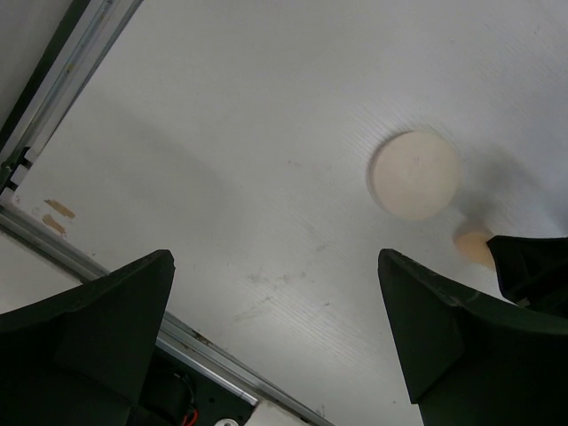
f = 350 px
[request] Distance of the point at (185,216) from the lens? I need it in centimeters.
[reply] 35.7cm, roughly.
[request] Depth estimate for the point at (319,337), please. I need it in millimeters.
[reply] The depth is 391mm.
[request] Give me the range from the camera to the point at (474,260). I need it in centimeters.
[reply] 37.5cm or so.
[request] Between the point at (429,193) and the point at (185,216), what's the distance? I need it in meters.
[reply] Somewhere around 0.251m.
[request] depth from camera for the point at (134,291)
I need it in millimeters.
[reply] Approximately 115mm.
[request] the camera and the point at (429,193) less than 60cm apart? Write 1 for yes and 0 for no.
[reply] 1
